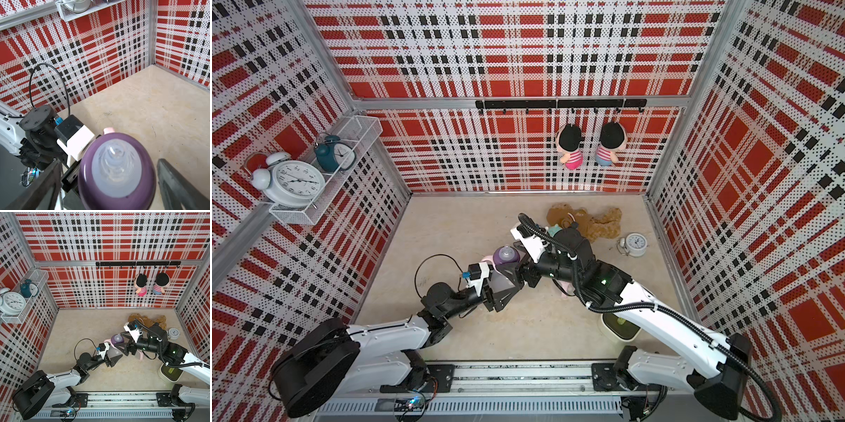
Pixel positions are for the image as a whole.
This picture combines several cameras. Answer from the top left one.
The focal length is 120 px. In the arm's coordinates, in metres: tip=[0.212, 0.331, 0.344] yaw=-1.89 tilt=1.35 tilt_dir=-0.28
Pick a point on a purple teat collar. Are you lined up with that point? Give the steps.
Purple teat collar: pixel (149, 173)
Spot straight below the gripper: (108, 170)
Offset right in the image ≈ 0.032 m
Offset up in the image ≈ -0.002 m
Image right, in the arm's axes = (cos(yaw), sin(yaw)) = (cos(-1.89), sin(-1.89)) = (-0.314, -0.949)
Image up, in the arm's axes = (-sin(yaw), cos(yaw)) = (0.949, -0.314)
Move = offset right * image right + offset up * image up = 0.032 * (-0.314, -0.949) + (-0.002) * (0.949, -0.314) = (-0.012, -0.030) m
New position = tip + move = (0.212, 0.331) + (-0.012, -0.030) = (0.200, 0.301) m
Length of the move = sqrt((-0.012)^2 + (-0.030)^2) = 0.032 m
Lined up (within 0.02 m)? 0.032 >= 0.02, so no
